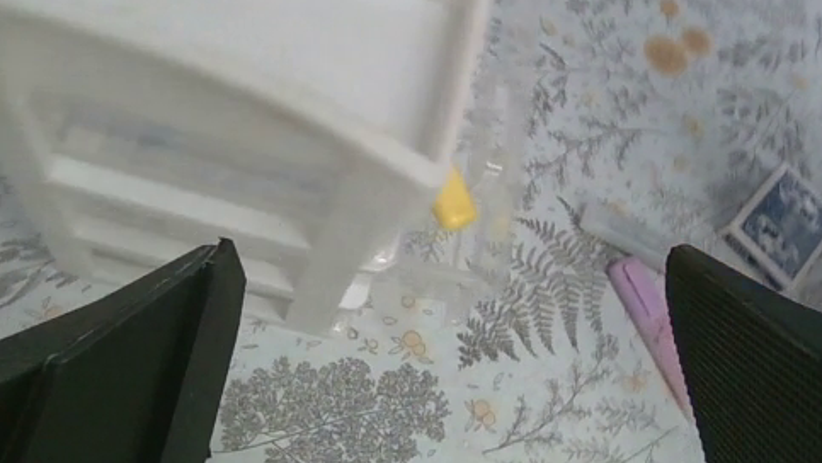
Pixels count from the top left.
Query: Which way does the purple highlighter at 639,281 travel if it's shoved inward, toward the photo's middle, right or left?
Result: Left.
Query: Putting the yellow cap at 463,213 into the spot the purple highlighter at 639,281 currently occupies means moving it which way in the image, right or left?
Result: Right.
